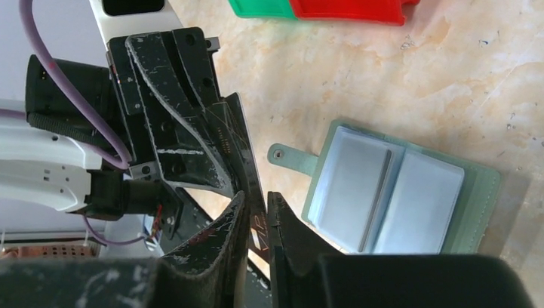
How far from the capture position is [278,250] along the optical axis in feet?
0.272

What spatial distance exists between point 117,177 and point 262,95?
11.47 inches

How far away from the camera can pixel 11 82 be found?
0.664m

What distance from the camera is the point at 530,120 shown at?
198mm

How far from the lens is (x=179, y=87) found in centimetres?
20.3

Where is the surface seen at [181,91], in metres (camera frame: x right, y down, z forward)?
(-0.056, -0.039, 0.202)

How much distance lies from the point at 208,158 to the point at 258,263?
225mm

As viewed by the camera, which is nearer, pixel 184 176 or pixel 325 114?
pixel 184 176

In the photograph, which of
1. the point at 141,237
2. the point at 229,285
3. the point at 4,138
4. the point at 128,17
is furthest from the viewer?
the point at 141,237

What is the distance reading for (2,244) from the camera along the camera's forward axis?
750 mm

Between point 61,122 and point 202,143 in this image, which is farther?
point 61,122

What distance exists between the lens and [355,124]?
296 millimetres

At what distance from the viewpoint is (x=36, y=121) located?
260 millimetres

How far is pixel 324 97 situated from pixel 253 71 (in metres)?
0.135

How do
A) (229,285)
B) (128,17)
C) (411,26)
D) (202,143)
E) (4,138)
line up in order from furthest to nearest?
1. (4,138)
2. (411,26)
3. (128,17)
4. (202,143)
5. (229,285)

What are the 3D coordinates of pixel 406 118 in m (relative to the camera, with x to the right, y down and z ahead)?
(0.107, -0.028, 0.260)

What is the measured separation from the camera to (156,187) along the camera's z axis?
58.2 cm

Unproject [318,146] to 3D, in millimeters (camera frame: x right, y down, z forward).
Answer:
(46, -7, 328)

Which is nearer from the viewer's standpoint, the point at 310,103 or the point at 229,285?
the point at 229,285

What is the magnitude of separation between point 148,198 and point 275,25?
14.36 inches

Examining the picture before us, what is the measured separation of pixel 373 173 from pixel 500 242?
0.094 m

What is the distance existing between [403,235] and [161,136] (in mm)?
181

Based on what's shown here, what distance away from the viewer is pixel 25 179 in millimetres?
411
